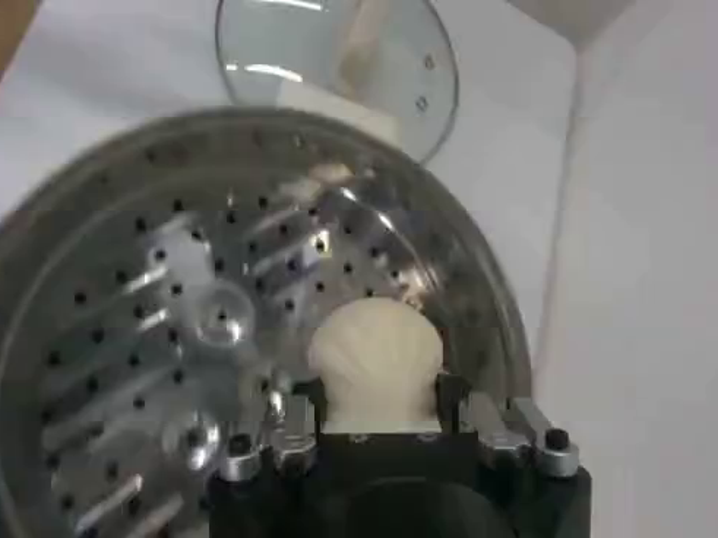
The spot at x=521, y=335 — depth?
(a) 28.4 centimeters
(b) 52.3 centimeters
Answer: a
What distance is the perforated tray at x=165, y=351 from the camera at?
(a) 27.9 centimeters
(b) 52.3 centimeters
Answer: a
Answer this for the image: the spot at x=530, y=322 closer to the camera than the spot at x=430, y=253?
(a) Yes
(b) No
Answer: b
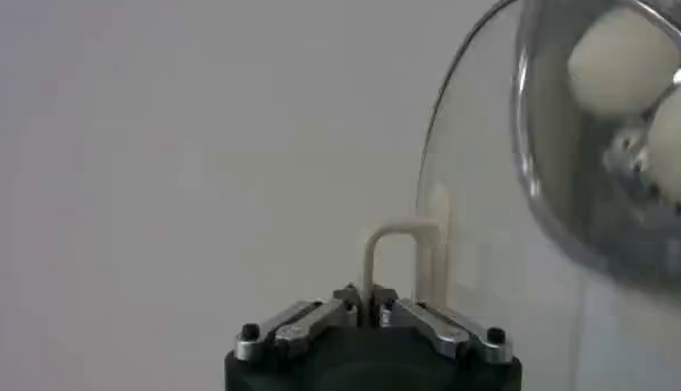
The spot at x=74, y=382 — depth?
(a) 53.8 centimeters
(b) 37.4 centimeters
Answer: a
What distance is the spot at x=644, y=79 from the camera at?
(a) 46.5 centimeters
(b) 22.9 centimeters
Answer: b
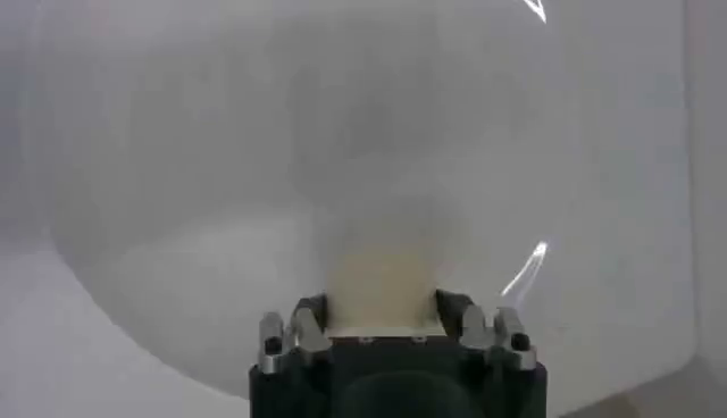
The spot at x=678, y=132 — depth?
(a) 29.6 centimeters
(b) 63.2 centimeters
Answer: a
What distance is the plate at x=227, y=169 from the camera at?
(a) 67.9 centimeters
(b) 20.8 centimeters
(c) 37.6 centimeters
(d) 11.5 centimeters
Answer: b
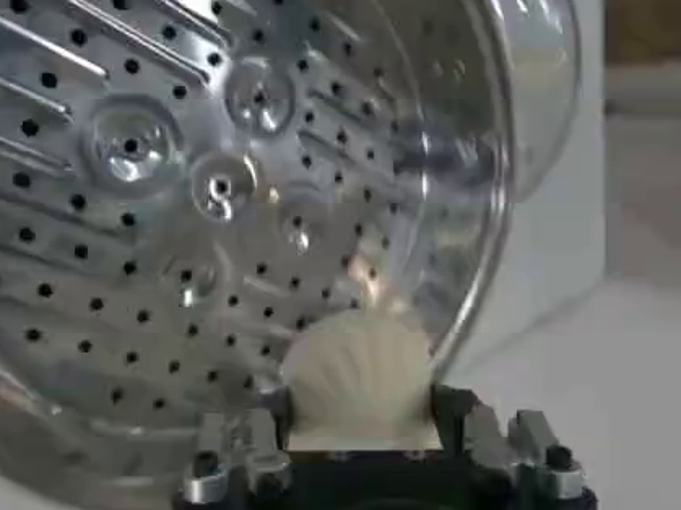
The perforated tray at x=164, y=189 — depth?
(a) 59.1 centimeters
(b) 27.1 centimeters
(c) 128.8 centimeters
(d) 280.8 centimeters
Answer: b
What distance is the spot at x=15, y=497 from the camera at?
(a) 39.0 centimeters
(b) 75.0 centimeters
(c) 20.3 centimeters
Answer: a
